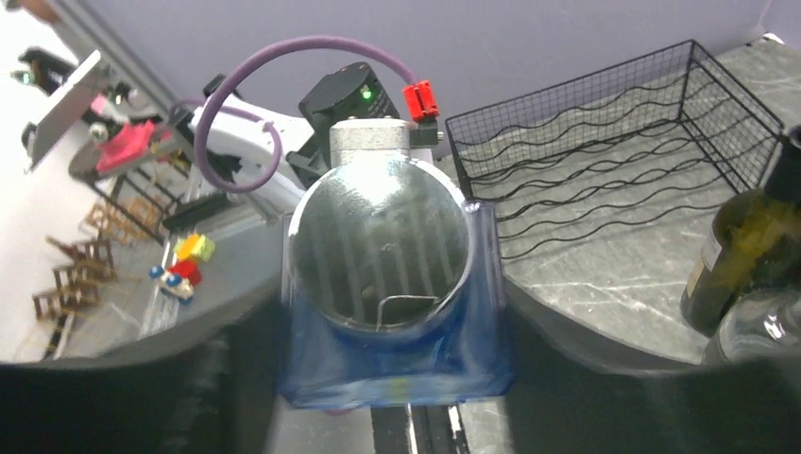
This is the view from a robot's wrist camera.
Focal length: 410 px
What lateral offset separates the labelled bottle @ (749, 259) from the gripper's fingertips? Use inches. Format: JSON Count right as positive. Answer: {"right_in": 12.1}
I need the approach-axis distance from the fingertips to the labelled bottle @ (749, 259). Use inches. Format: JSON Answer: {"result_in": 5.0}
